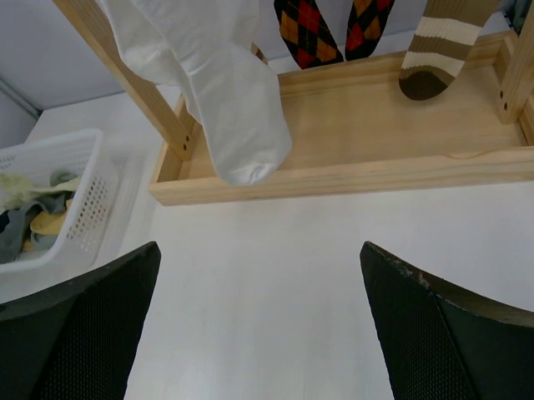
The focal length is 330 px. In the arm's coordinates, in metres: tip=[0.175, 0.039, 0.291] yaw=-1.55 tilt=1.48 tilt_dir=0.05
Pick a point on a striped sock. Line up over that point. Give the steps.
Striped sock: at (451, 24)
Spot straight below the gripper: (337, 353)
Offset right in the picture ≈ 0.204 m
Offset up in the picture ≈ 0.343 m
Picture right, in the arm's axes = (cos(yaw), sin(yaw)) = (cos(-1.55), sin(-1.55)) = (0.021, -1.000)
Picture up, in the arm's axes = (-sin(yaw), cos(yaw)) = (1.000, 0.021)
Move = offset right × picture right + offset up × picture up = 0.204 × (0.021, -1.000) + 0.343 × (1.000, 0.021) = (0.347, -0.197) m
New position = tip + move = (0.175, 0.039) + (0.347, -0.197) = (0.522, -0.158) m
Distance to move = √(0.347² + (-0.197)²) = 0.399 m
Already lined up (within 0.02 m)? 0.399 ≥ 0.02, so no
